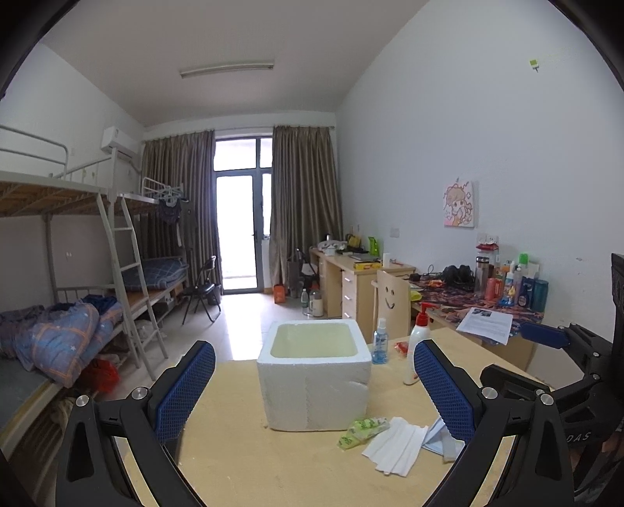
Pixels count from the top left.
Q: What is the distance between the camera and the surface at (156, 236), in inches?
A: 126.6 inches, roughly.
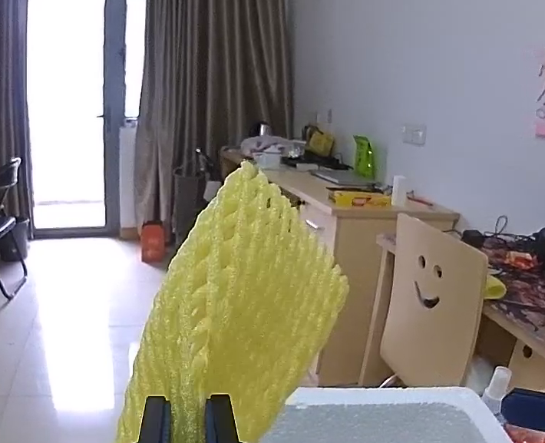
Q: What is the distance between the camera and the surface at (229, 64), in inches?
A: 132.7 inches, roughly.
